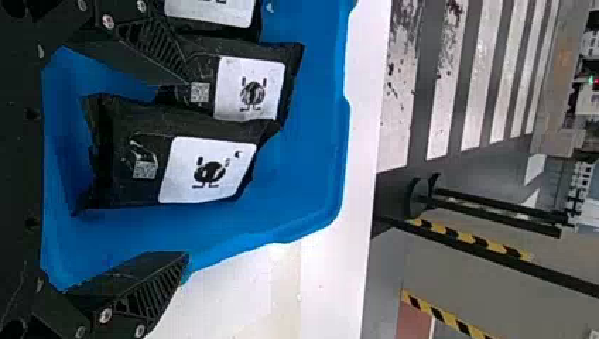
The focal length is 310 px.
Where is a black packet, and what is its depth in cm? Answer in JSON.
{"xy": [141, 130], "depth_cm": 18.7}
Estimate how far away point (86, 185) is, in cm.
20.9
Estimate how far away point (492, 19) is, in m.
2.836
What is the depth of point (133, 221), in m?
0.229
